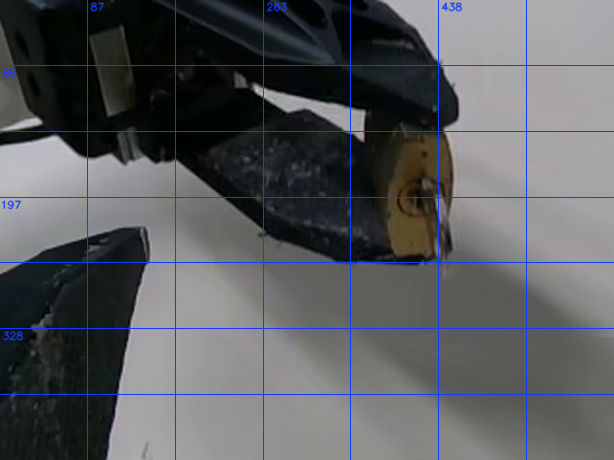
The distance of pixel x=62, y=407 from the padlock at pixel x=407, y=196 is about 6.9 cm.
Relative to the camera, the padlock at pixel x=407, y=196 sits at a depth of 12.5 cm.
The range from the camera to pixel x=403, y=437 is 19.8 cm.
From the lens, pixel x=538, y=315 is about 20.5 cm away.
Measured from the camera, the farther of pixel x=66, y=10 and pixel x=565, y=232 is pixel x=565, y=232.
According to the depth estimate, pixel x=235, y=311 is 25.1 cm from the camera.
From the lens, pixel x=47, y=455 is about 7.0 cm away.
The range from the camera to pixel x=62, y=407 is 7.4 cm.
